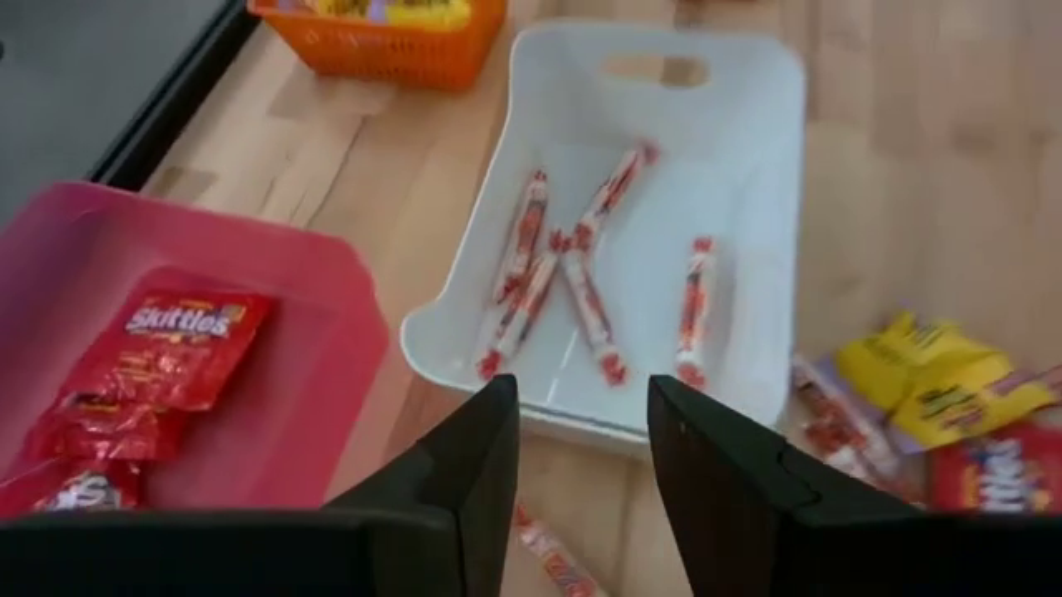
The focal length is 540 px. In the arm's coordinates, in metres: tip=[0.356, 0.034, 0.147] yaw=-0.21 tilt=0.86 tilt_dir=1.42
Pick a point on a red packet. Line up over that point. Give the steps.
Red packet: at (160, 362)
Where the gripper would land: (586, 508)
Gap right in the image ~ -0.213 m
Gap up in the image ~ 0.070 m
Image right, in the arm's axes = (cos(yaw), sin(yaw)) = (cos(-0.21), sin(-0.21)) = (0.978, -0.208)
Image up, in the arm's axes = (-sin(yaw), cos(yaw)) = (0.208, 0.978)
Move = gap right * image right + gap up * image up = -0.213 * (0.978, -0.208) + 0.070 * (0.208, 0.978) = (-0.194, 0.113) m
New position = tip + move = (0.356, 0.034) + (-0.194, 0.113) = (0.162, 0.147) m
Distance to move = sqrt((-0.194)**2 + 0.113**2) = 0.225 m
Lined up before the move (within 0.02 m)? 0.225 >= 0.02, so no
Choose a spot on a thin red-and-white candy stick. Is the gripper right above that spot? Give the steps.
Thin red-and-white candy stick: at (639, 158)
Where the gripper would land: (586, 508)
Gap right in the image ~ 0.041 m
Gap up in the image ~ 0.188 m
Image right, in the arm's axes = (cos(yaw), sin(yaw)) = (cos(-0.21), sin(-0.21)) = (0.978, -0.208)
Image up, in the arm's axes = (-sin(yaw), cos(yaw)) = (0.208, 0.978)
Move = gap right * image right + gap up * image up = 0.041 * (0.978, -0.208) + 0.188 * (0.208, 0.978) = (0.079, 0.175) m
New position = tip + move = (0.356, 0.034) + (0.079, 0.175) = (0.435, 0.209) m
Distance to move = sqrt(0.079**2 + 0.175**2) = 0.192 m
Lined up (within 0.02 m)? 0.192 >= 0.02, so no
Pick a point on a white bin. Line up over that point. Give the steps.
White bin: at (717, 189)
Where the gripper would land: (586, 508)
Gap right in the image ~ 0.083 m
Gap up in the image ~ 0.168 m
Image right, in the arm's axes = (cos(yaw), sin(yaw)) = (cos(-0.21), sin(-0.21)) = (0.978, -0.208)
Image up, in the arm's axes = (-sin(yaw), cos(yaw)) = (0.208, 0.978)
Move = gap right * image right + gap up * image up = 0.083 * (0.978, -0.208) + 0.168 * (0.208, 0.978) = (0.116, 0.147) m
New position = tip + move = (0.356, 0.034) + (0.116, 0.147) = (0.472, 0.181) m
Distance to move = sqrt(0.116**2 + 0.147**2) = 0.187 m
Lined up before the move (within 0.02 m)? 0.187 >= 0.02, so no
